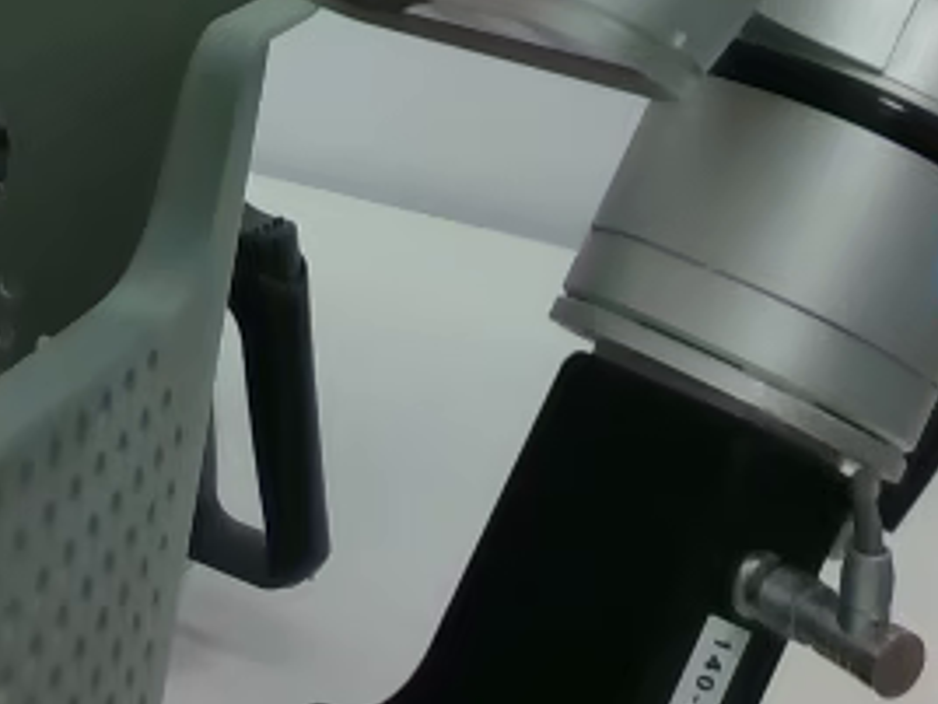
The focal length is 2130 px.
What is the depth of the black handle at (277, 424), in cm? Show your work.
Physical span ≈ 8.4 cm
Edges: (253, 586), (303, 257)
Span in pixels = √((303 - 253)² + (586 - 257)²) = 333 px
Distance from the camera = focal length · physical span / span in pixels = 2130 · 8.4 / 333 = 53.7 cm
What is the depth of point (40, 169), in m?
0.415
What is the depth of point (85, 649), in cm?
32.9
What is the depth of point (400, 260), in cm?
85.4
